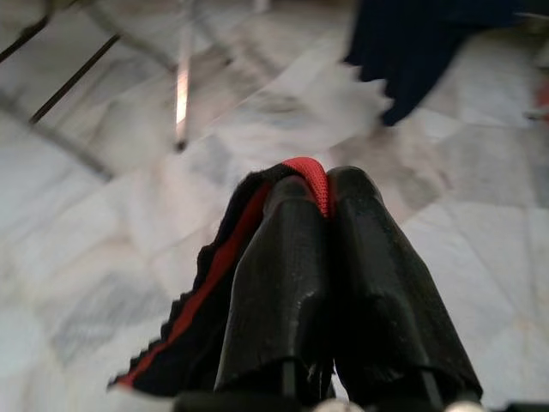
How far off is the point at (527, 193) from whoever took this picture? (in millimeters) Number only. 978
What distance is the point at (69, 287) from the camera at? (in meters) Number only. 0.801
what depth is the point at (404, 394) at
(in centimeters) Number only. 6.4
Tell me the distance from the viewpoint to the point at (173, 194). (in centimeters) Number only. 93.3
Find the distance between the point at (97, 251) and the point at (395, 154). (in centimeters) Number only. 85.2
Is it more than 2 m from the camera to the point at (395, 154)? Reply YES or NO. NO.
